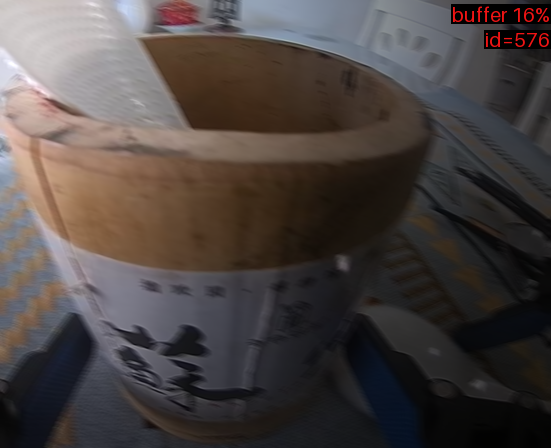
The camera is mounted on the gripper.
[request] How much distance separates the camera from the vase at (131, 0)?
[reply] around 61.8 cm
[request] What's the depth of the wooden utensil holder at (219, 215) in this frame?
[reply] around 4.1 cm
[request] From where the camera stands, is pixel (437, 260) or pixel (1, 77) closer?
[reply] pixel (437, 260)
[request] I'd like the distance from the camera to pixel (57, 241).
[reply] around 5.1 cm
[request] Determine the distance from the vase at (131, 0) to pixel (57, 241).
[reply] around 81.9 cm
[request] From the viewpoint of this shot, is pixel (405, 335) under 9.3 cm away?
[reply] no
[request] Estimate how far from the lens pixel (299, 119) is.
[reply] around 11.2 cm
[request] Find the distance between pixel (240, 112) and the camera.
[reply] around 11.4 cm
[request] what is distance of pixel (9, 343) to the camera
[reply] around 12.0 cm
